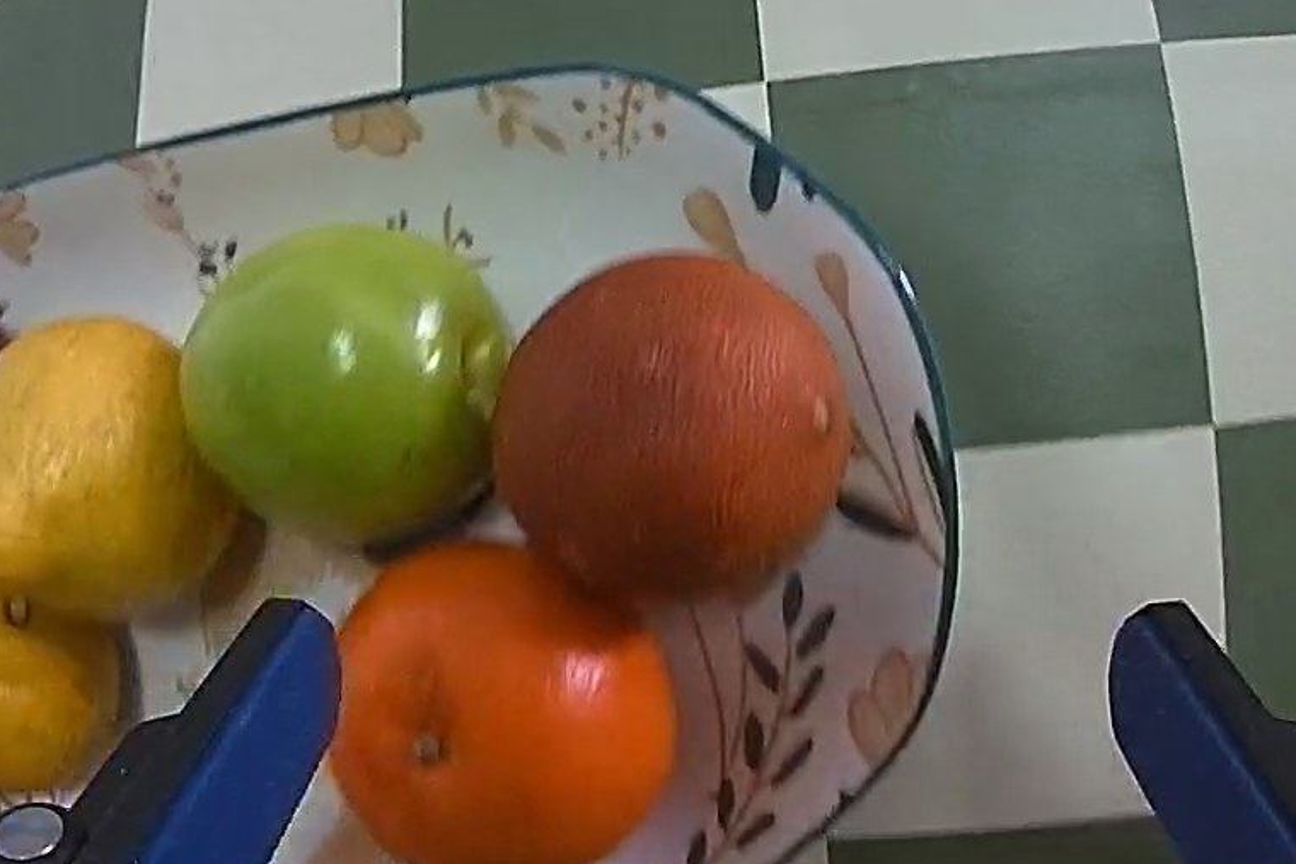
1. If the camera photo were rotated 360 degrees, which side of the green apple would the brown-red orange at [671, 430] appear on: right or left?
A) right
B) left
A
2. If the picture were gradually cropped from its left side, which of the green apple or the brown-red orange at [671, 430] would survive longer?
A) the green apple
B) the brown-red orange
B
